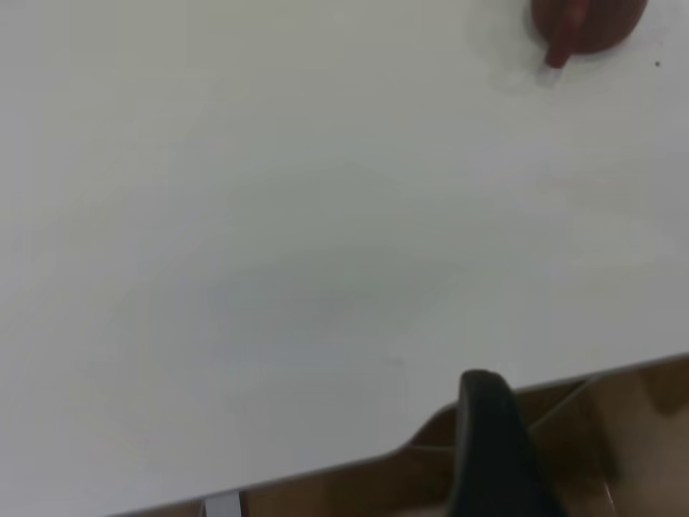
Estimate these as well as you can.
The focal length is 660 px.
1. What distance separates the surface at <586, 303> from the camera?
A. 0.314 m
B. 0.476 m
B.
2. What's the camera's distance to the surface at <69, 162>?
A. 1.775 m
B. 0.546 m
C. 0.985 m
B.
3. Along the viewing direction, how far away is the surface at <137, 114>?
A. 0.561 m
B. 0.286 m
A.
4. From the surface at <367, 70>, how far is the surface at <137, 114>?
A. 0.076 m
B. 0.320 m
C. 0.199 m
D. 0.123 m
C.
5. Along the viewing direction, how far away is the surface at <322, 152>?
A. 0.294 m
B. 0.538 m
B.
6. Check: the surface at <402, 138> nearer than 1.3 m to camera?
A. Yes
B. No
A.
